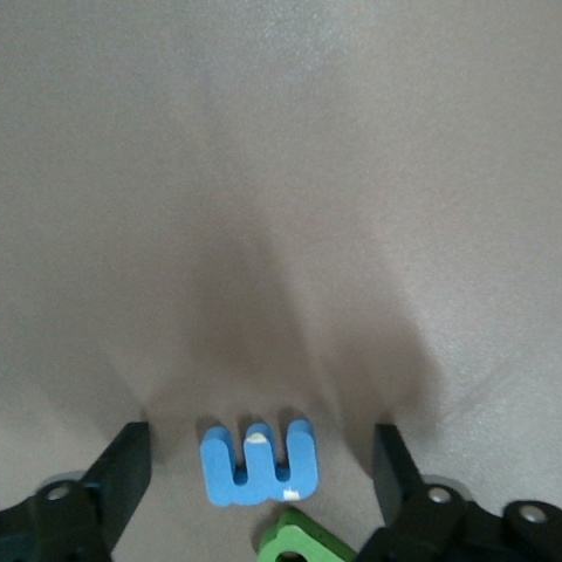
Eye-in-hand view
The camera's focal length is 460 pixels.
[request] how much distance between gripper fingers and the blue letter at (258, 465)
[reply] About 2.2 centimeters straight-line.
[request] The green letter at (302, 545) sits on which side of the fingers, left or right?
[reply] Hmm, right.
